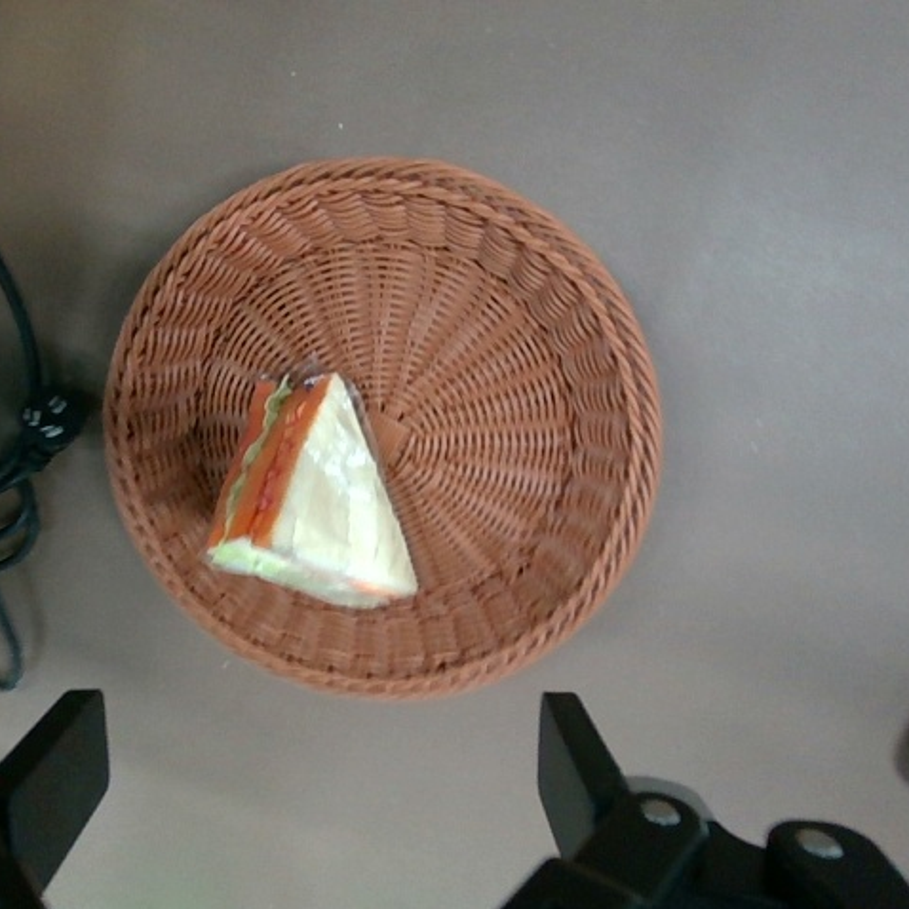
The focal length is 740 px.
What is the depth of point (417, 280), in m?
0.397
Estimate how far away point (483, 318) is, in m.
0.399
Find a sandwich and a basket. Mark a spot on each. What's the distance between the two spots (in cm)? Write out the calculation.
Sandwich: pixel (310, 499), depth ~ 34.5 cm
Basket: pixel (569, 379), depth ~ 40.5 cm
Gap in the image plane ~ 15.0 cm
Depth gap = 40.5 - 34.5 = 6.0 cm
Straight-line distance = sqrt(gap in the image plane**2 + depth gap**2) = sqrt(15.0**2 + 6.0**2) = 16.2 cm
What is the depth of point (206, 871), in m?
0.552
